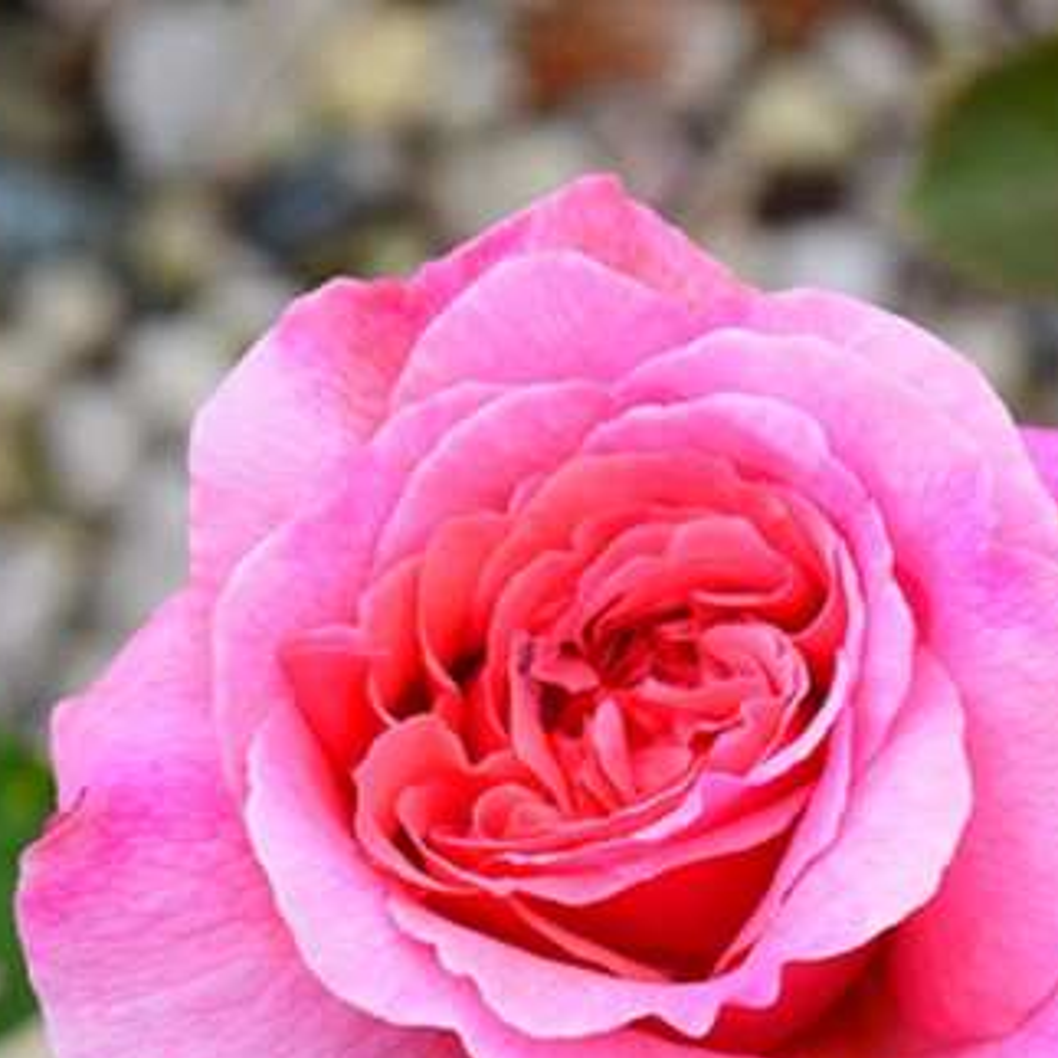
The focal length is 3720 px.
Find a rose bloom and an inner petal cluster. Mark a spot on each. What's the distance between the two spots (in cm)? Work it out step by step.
Rose bloom: pixel (679, 879), depth ~ 24.2 cm
Inner petal cluster: pixel (597, 709), depth ~ 24.9 cm
Offset in the image plane ~ 1.3 cm
Depth offset = 24.9 - 24.2 = 0.7 cm
Total distance = sqrt(offset in the image plane**2 + depth offset**2) = sqrt(1.3**2 + 0.7**2) = 1.5 cm
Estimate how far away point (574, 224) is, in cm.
25.6
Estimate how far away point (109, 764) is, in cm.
24.7
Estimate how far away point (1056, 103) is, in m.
0.370
